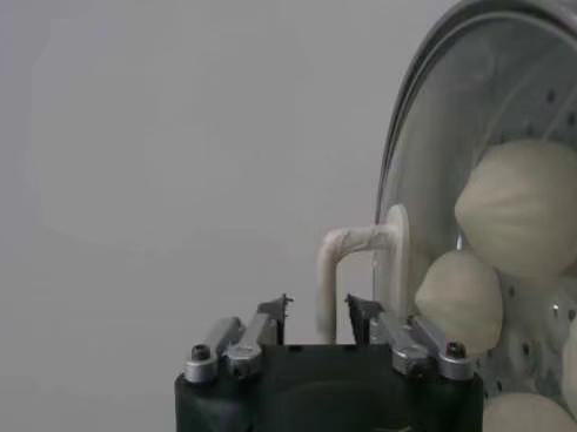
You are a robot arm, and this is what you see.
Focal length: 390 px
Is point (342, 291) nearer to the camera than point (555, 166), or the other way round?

Point (555, 166).

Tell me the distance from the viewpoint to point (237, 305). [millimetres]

554 mm.

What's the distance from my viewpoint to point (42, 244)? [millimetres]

538 mm.

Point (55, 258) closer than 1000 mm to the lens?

Yes.

